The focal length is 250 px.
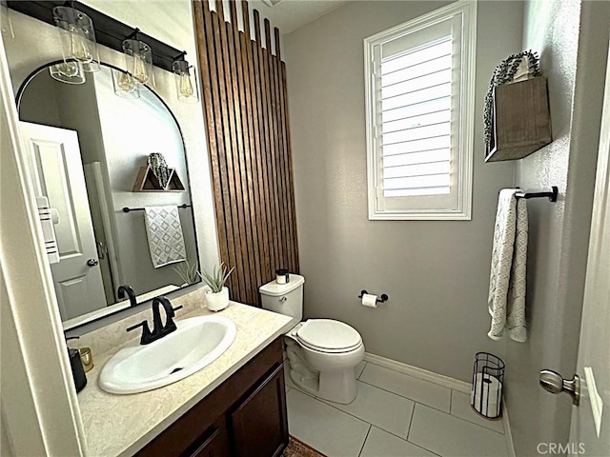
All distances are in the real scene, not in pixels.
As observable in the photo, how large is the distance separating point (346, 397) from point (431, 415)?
0.54 metres

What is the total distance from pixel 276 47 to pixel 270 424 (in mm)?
2574

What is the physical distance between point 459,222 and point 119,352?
1.95 m

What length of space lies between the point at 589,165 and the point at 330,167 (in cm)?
157

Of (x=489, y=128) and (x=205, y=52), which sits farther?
(x=205, y=52)

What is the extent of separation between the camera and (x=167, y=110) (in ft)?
4.50

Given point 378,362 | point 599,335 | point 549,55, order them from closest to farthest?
1. point 599,335
2. point 549,55
3. point 378,362

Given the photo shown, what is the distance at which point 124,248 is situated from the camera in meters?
1.22

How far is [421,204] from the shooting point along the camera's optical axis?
1761 millimetres

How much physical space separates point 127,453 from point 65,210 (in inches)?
35.3

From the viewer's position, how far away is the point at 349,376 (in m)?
1.76

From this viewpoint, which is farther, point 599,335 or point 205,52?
point 205,52

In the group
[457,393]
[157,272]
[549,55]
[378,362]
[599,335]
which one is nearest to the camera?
[599,335]

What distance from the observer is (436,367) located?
1.87m

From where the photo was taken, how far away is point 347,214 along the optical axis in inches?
81.4

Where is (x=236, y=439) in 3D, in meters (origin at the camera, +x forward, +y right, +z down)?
(1.05, -0.28, 0.87)

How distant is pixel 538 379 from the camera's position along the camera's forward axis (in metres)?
0.94

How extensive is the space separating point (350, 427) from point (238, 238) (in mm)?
1406

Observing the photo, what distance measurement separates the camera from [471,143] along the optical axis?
1.54m

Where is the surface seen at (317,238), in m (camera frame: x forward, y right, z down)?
(2.25, 0.11, 0.09)

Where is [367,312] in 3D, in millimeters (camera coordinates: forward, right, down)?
(2100, 515, 696)

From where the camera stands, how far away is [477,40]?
145 centimetres

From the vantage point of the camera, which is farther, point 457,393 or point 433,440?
point 457,393
